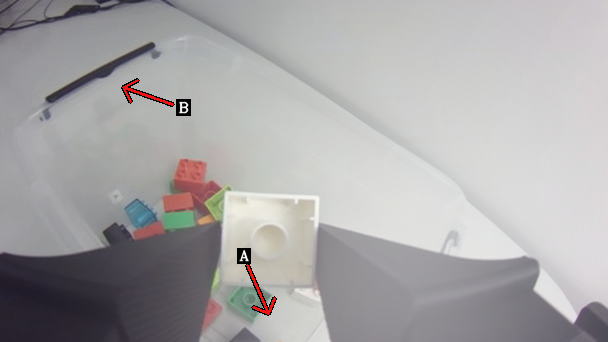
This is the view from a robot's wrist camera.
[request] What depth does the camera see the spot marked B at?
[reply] 21.0cm
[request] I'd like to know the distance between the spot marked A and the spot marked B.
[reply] 24.8cm
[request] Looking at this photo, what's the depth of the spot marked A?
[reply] 27.8cm
